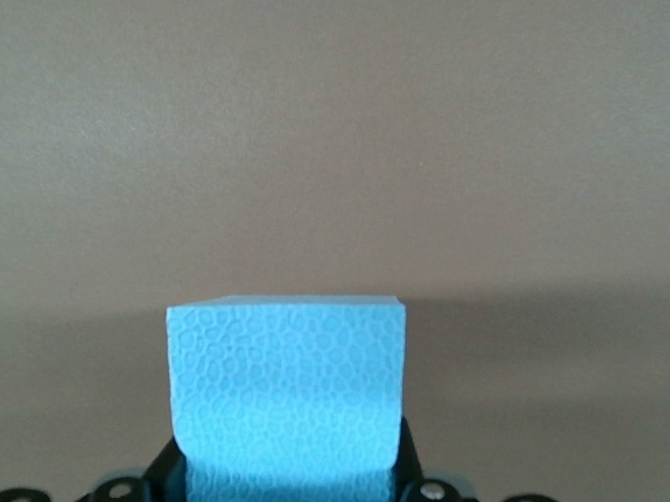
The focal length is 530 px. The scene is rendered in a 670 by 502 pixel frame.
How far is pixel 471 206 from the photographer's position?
22.8cm

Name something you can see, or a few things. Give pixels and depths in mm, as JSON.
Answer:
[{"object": "blue block", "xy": [289, 434], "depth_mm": 125}]

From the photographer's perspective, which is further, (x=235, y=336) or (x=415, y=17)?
(x=415, y=17)

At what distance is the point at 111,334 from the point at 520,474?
19.3 centimetres

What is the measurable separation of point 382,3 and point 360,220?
92 mm

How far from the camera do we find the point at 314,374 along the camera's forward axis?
124 mm

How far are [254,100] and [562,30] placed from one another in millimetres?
134

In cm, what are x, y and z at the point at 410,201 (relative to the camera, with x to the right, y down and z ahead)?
(3.2, -2.1, 22.7)

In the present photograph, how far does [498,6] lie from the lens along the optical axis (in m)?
0.22

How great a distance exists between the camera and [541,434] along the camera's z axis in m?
0.23

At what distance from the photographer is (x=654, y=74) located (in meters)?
0.22

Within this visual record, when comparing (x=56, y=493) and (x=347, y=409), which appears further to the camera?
(x=56, y=493)

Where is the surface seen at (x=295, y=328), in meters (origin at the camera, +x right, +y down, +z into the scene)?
(-0.009, 0.018, 0.123)

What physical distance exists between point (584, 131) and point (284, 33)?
0.442 feet

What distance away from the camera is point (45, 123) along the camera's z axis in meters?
0.23

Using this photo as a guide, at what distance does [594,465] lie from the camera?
236 mm

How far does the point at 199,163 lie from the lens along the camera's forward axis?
226 mm
